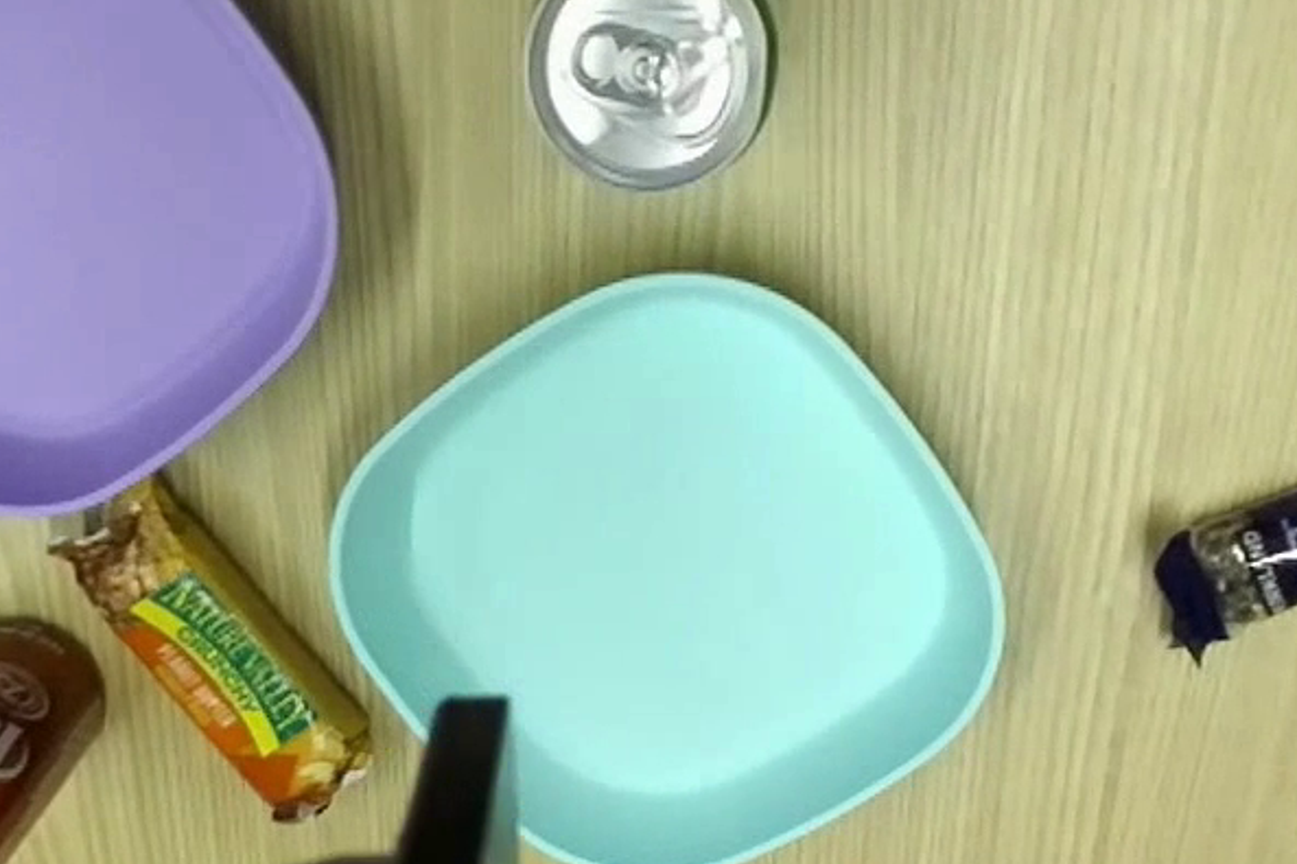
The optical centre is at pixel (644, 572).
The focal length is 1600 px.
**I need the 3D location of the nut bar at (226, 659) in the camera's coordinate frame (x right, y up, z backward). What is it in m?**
[-0.135, -0.028, -0.516]

